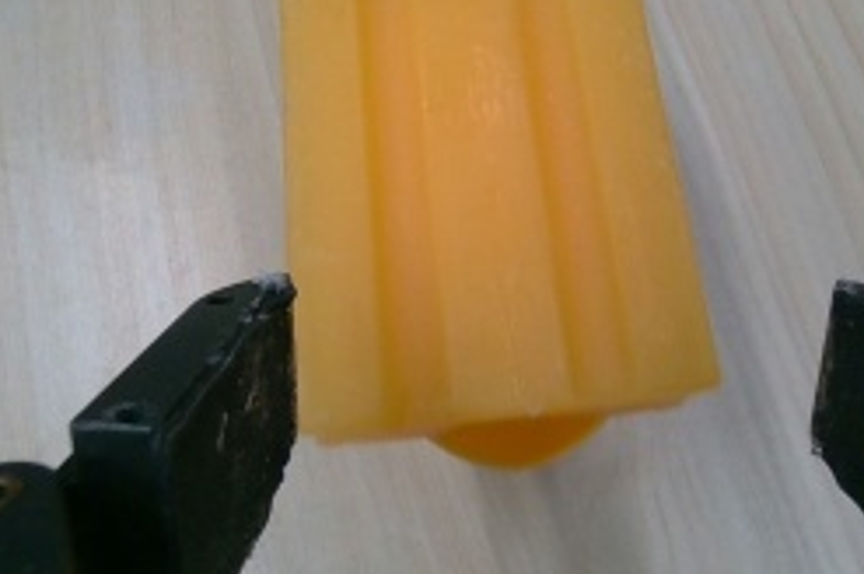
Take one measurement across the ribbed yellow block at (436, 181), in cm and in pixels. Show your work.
Actual span ≈ 7.1 cm
Endpoints: (289, 191), (673, 166)
Span in the image = √((673 - 289)² + (191 - 166)²) = 385 px
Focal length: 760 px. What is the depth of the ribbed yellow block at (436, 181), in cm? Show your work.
Depth = focal length × actual span / span in the image = 760 × 7.1 / 385 = 14.0 cm
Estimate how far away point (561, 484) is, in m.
0.203
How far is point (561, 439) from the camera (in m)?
0.148
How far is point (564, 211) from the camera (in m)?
0.138
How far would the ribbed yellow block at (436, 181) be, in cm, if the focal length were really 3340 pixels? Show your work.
Depth = focal length × actual span / span in the image = 3340 × 7.1 / 385 = 61.6 cm
